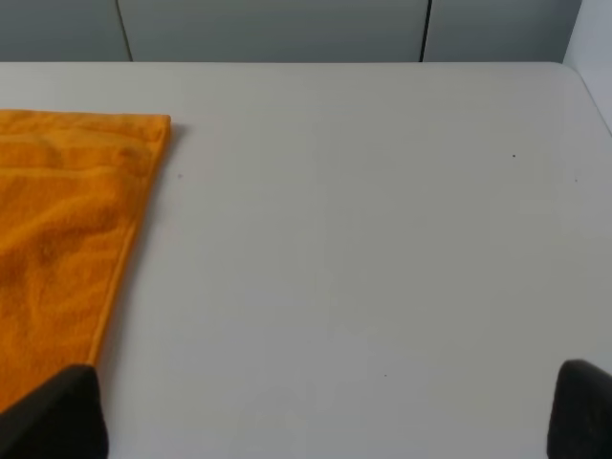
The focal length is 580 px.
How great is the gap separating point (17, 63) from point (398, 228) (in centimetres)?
46.6

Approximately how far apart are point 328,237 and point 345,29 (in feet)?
1.132

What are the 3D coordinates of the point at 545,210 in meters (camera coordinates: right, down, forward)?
(0.198, -0.018, 0.490)

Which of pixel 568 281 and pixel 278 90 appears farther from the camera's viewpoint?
pixel 278 90

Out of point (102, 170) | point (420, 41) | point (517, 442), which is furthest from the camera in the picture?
point (420, 41)

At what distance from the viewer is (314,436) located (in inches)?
14.17

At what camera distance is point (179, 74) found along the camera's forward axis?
0.630 meters

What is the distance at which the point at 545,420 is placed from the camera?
366 millimetres

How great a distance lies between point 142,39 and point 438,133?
387 millimetres

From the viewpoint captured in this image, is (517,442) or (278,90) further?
(278,90)

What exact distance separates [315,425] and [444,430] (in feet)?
0.262

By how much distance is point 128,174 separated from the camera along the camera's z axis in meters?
0.500

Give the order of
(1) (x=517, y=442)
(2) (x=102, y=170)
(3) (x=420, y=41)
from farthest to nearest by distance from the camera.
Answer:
1. (3) (x=420, y=41)
2. (2) (x=102, y=170)
3. (1) (x=517, y=442)

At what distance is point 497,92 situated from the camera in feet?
1.970

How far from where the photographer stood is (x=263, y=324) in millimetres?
412

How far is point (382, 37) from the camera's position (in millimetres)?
710

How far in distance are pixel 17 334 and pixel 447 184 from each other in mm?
354

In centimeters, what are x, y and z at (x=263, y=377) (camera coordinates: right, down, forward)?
(-3.0, 9.6, 38.6)

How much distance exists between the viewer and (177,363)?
392mm

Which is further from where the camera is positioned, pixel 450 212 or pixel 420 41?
pixel 420 41

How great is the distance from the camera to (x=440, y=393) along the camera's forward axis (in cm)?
37.9

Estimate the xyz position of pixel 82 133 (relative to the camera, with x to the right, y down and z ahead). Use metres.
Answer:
(-0.208, -0.091, 0.540)

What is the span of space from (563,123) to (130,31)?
0.500 meters
